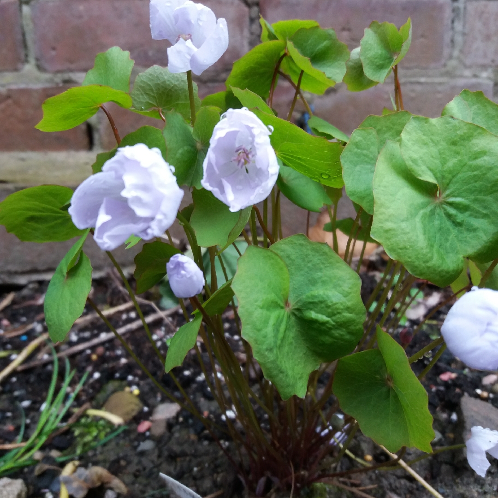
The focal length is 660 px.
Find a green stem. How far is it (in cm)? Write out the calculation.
Position in the image: (136, 306)
Endpoints: (107, 250), (163, 364)
Size in the image = √((163 − 107)² + (364 − 250)²) = 127 px
Actual size ≈ 7.4 cm
Depth = focal length × actual size ÷ size in the image = 660 × 7.4 ÷ 127 = 38.5 cm
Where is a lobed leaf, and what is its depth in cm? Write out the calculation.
Position in the image: (385, 396)
Endpoints: (357, 352), (428, 452)
Size in the image = √((428 − 357)² + (452 − 352)²) = 123 px
Actual size ≈ 6.1 cm
Depth = focal length × actual size ÷ size in the image = 660 × 6.1 ÷ 123 = 32.7 cm
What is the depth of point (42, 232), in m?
0.379
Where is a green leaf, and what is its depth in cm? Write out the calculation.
Position in the image: (298, 309)
Endpoints: (292, 237), (304, 395)
Size in the image = √((304 − 292)² + (395 − 237)²) = 158 px
Actual size ≈ 7.5 cm
Depth = focal length × actual size ÷ size in the image = 660 × 7.5 ÷ 158 = 31.3 cm
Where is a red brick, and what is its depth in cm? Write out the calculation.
Position in the image: (378, 99)
Endpoints: (276, 108), (491, 91)
Size in the image = √((491 − 276)² + (108 − 91)²) = 216 px
Actual size ≈ 21.6 cm
Depth = focal length × actual size ÷ size in the image = 660 × 21.6 ÷ 216 = 66.0 cm
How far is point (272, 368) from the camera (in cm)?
29.7
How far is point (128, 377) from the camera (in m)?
0.566
